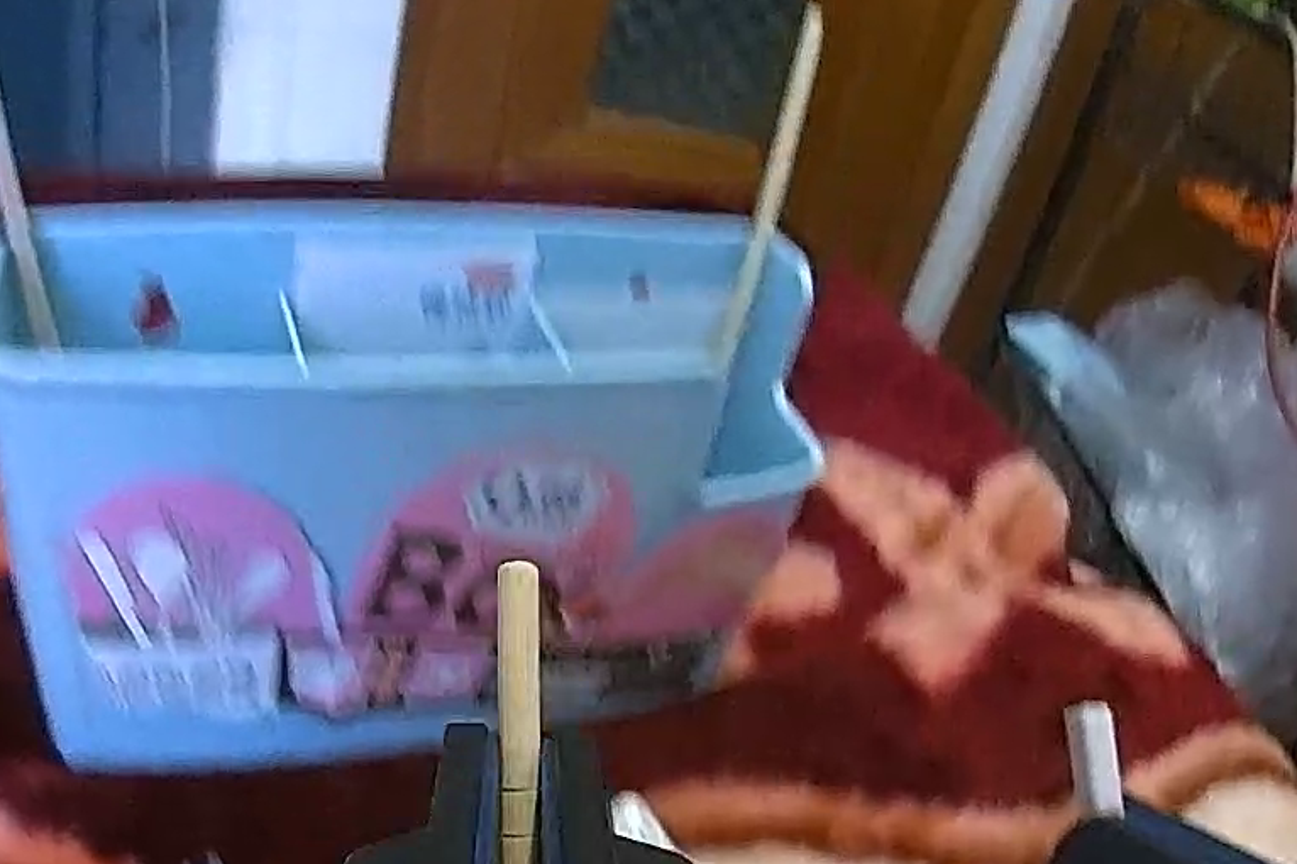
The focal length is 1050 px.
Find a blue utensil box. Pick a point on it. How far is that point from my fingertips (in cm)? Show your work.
Where the fingertips would meet: at (527, 757), depth ≈ 13.1 cm
Blue utensil box: at (293, 431), depth ≈ 18.6 cm
Ahead = object depth - fingertip depth = 18.6 - 13.1 = 5.5 cm
Right of the fingertips ≈ -4.2 cm
Down from the fingertips ≈ -4.4 cm
Total distance = sqrt(ahead^2 + right^2 + down^2) = sqrt(5.5^2 + (-4.2)^2 + (-4.4)^2) = 8.2 cm
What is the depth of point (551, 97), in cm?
143.7
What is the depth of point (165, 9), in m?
1.275
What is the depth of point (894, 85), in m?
1.389
